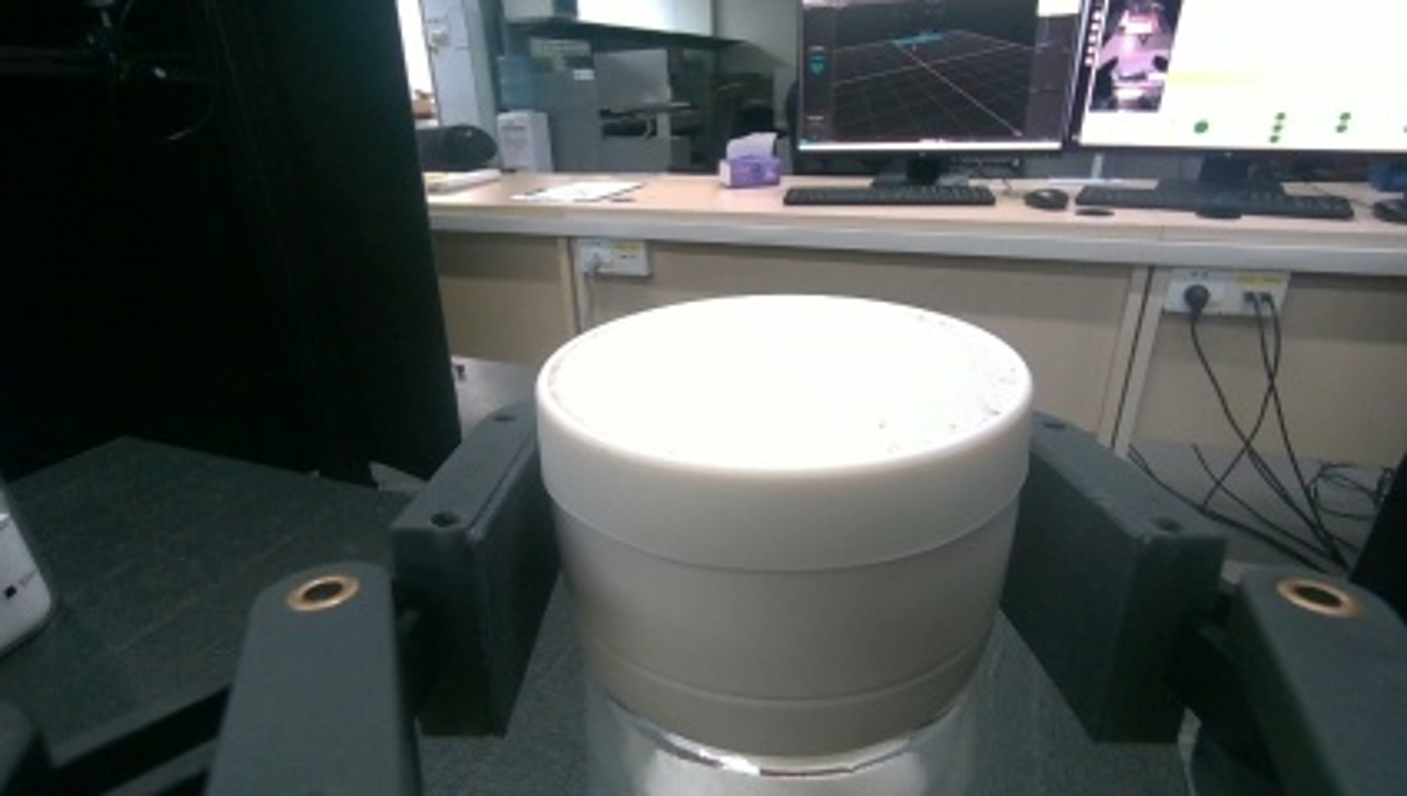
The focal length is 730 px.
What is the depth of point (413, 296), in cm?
135.8
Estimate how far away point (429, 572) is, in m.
0.069
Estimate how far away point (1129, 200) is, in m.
1.406
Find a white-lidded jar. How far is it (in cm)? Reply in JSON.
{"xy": [781, 532], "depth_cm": 6.0}
